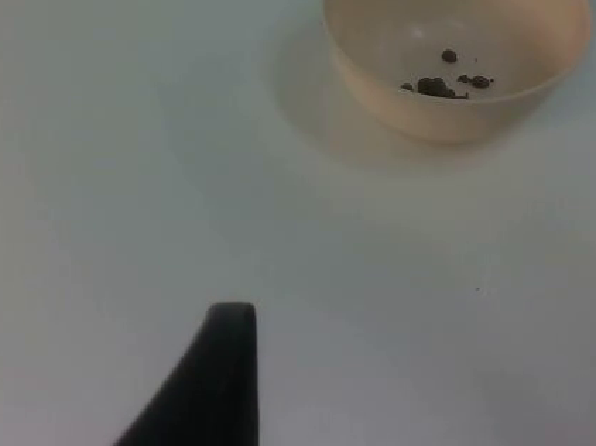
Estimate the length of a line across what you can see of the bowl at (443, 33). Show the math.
True span ≈ 14.0 cm
Endpoints: (328, 33), (589, 33)
Span in pixels = 589 - 328 = 261 px
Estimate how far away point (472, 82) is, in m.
0.525
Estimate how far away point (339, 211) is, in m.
0.471
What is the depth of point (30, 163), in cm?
49.7
